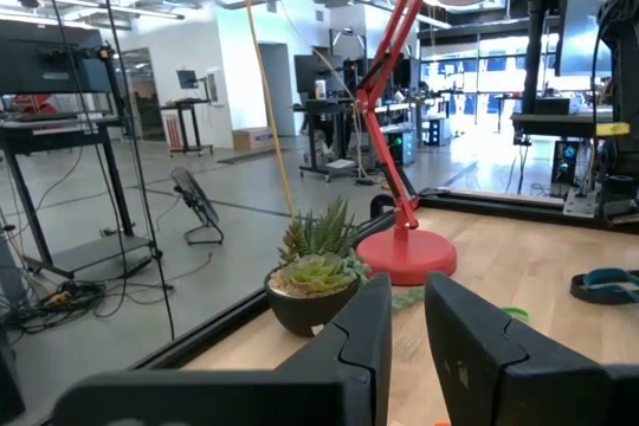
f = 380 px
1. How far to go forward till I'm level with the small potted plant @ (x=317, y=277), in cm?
23.9 cm.
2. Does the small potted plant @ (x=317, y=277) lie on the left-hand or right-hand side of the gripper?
Left.
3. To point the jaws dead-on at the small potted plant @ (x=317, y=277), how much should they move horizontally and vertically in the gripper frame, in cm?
6.3 cm to the left and 13.0 cm down.
